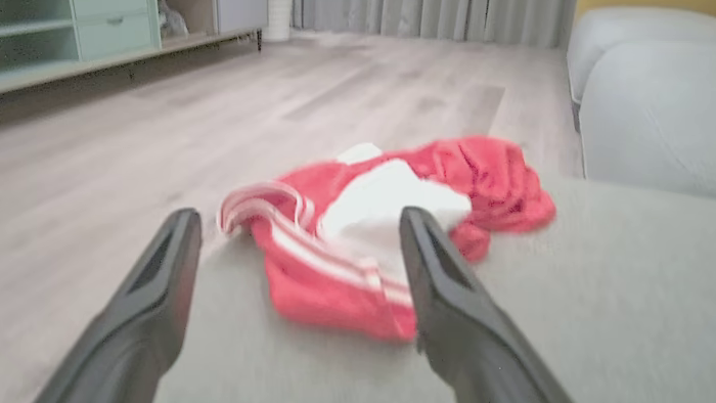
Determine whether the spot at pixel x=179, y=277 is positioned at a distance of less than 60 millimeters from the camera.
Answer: no
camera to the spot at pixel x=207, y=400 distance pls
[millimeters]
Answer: It's roughly 245 millimeters from the lens.
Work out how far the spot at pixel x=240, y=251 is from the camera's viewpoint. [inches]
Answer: Around 14.6 inches.
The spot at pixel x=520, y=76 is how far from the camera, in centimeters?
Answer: Depth: 268.2 centimeters.
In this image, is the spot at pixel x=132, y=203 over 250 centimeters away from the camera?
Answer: no
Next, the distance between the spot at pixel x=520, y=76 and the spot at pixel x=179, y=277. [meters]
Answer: My estimate is 2.818 meters.
